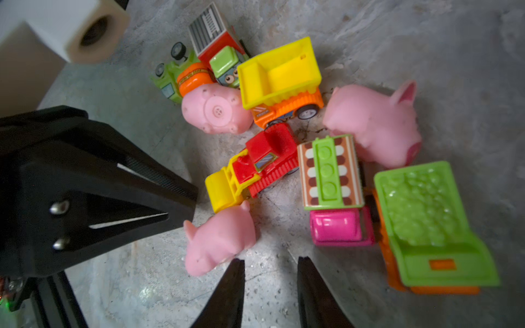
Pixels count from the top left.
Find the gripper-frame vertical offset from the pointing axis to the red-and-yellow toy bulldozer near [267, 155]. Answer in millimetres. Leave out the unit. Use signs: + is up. 48
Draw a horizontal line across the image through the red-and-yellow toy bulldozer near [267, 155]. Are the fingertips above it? Nope
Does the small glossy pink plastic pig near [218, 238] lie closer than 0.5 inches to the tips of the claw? Nope
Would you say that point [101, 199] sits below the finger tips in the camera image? Nope
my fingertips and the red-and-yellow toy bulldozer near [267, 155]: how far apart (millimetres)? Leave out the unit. 54
